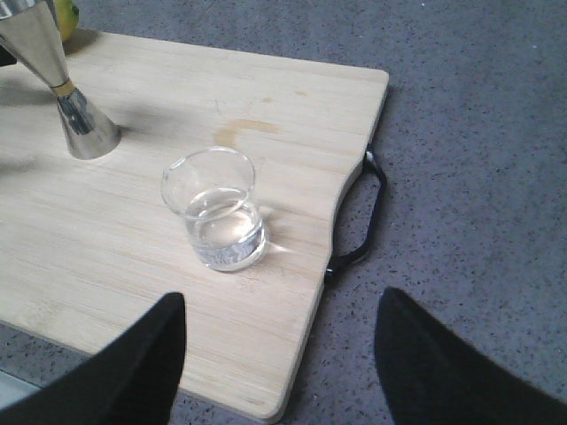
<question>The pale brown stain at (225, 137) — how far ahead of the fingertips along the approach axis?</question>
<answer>Approximately 9.0 in.</answer>
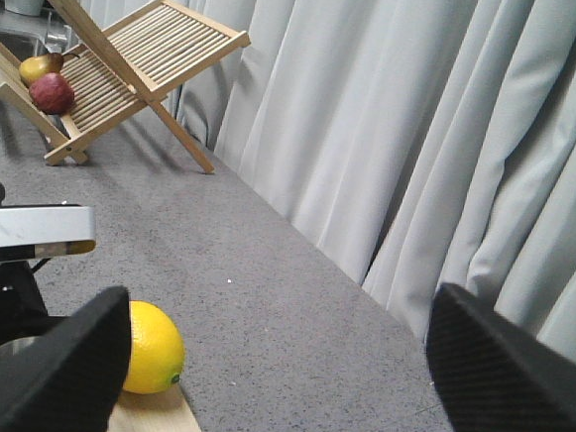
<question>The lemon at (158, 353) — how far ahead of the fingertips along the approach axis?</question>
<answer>Approximately 8.2 in.</answer>
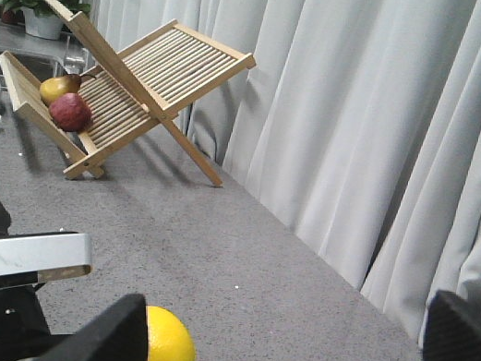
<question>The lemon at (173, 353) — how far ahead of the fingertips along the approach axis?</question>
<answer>Approximately 8.3 in.</answer>
